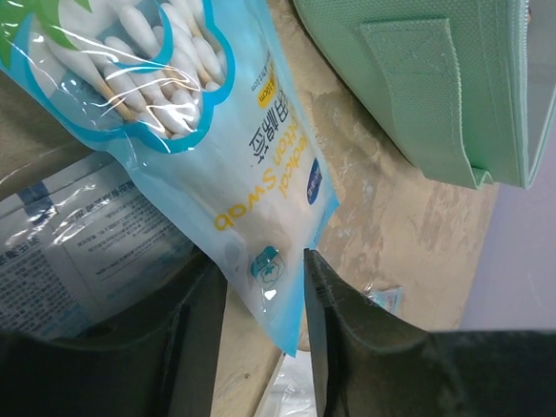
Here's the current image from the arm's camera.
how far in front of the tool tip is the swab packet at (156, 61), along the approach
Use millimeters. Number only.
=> 9
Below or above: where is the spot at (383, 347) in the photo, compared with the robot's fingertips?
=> below
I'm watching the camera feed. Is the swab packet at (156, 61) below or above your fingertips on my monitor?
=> above
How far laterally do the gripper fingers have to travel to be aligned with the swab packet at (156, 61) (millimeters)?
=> 25 left
